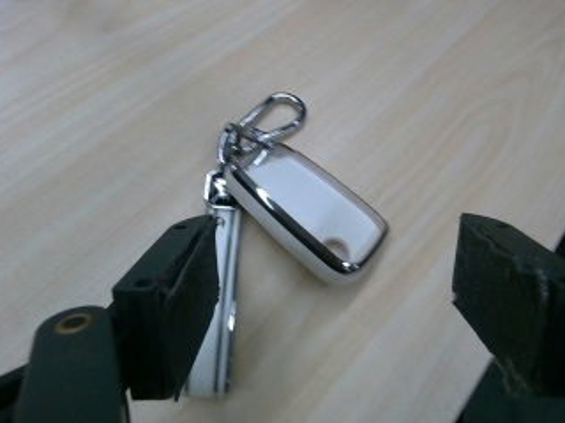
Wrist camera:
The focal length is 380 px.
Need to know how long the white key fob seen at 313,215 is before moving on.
7.0 cm

